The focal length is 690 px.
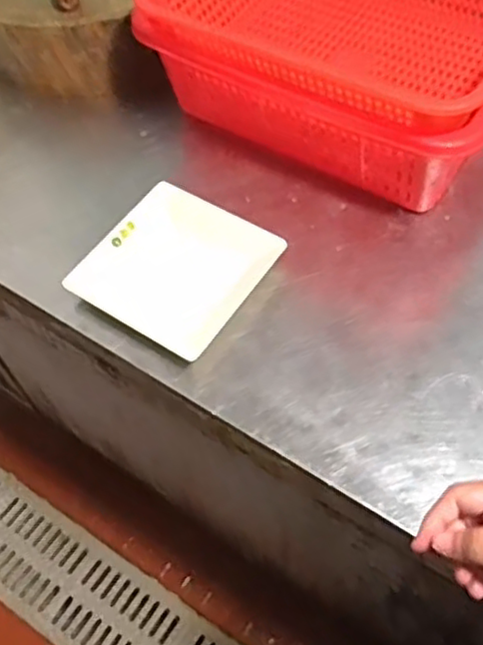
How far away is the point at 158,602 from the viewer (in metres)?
1.377

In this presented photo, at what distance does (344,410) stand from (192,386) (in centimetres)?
16.3

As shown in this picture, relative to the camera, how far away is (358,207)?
84.8 centimetres

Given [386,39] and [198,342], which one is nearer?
[198,342]

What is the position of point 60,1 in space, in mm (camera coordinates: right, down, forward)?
(-237, -421, 903)

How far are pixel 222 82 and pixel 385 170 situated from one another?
8.84 inches

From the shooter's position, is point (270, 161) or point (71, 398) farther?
point (71, 398)

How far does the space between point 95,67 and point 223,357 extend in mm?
472

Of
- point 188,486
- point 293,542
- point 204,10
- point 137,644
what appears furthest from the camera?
point 137,644

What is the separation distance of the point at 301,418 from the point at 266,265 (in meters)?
0.184

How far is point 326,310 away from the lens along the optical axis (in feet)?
2.547

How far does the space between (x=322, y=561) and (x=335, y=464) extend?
34.9 cm

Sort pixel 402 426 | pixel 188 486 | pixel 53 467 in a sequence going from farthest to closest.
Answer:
pixel 53 467 > pixel 188 486 > pixel 402 426

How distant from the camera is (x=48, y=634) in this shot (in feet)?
4.439

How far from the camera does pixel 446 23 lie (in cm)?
90.8

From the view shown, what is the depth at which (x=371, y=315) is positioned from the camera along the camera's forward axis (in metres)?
0.766

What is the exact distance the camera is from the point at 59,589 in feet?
4.625

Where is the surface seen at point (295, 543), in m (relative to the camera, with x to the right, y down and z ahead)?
(0.078, 0.315, 0.979)

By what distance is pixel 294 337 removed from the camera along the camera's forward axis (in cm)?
76.2

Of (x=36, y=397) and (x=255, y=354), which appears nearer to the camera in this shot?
(x=255, y=354)

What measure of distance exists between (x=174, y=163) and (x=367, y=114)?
0.295 meters

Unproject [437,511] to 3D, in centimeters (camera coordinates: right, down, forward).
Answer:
(12.9, 12.4, 44.8)

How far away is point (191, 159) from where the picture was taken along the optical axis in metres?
0.916
